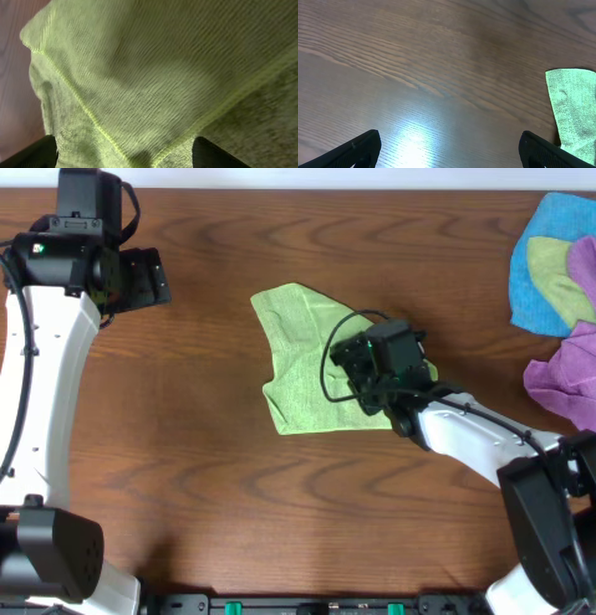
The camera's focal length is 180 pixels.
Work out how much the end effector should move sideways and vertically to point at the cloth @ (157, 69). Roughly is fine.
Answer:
Slide 0.02 m right and 0.03 m up.
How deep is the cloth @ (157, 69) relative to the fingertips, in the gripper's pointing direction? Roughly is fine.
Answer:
0.03 m more.
